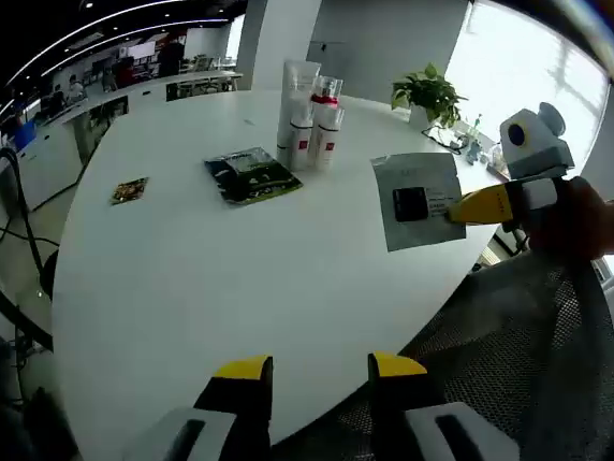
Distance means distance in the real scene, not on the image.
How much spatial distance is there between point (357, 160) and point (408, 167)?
337 millimetres

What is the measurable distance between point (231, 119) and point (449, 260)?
1.991 feet

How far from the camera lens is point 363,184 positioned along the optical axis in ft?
1.245

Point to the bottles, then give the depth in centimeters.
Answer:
(306, 130), 32.4 centimeters

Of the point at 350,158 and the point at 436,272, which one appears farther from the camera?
the point at 350,158

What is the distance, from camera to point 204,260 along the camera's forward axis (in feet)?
0.708

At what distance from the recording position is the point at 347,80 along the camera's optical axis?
104.72 inches

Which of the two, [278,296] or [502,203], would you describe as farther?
[278,296]

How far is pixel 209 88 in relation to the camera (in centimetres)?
330.6

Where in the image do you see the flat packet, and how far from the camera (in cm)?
(251, 174), 34.0 cm

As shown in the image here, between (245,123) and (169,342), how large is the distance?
1.785 ft

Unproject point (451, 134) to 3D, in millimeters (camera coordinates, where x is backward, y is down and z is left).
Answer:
(-1065, -593, -842)

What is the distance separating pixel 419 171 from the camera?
0.135 m

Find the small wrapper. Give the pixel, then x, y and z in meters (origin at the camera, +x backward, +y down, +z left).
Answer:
(128,189), at (-0.283, -0.075, 0.293)

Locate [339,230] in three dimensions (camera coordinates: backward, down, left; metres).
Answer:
(-0.281, 0.000, -0.041)

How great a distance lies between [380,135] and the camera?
653mm

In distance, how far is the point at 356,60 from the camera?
2.412 meters

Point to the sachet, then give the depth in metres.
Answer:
(415, 202), 0.133 metres

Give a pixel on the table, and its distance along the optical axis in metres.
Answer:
[178, 292], 0.184 metres

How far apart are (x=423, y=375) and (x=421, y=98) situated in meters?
1.186

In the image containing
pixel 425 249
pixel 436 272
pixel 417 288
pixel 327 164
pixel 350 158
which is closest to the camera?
pixel 417 288

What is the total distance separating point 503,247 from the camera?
5.525 ft
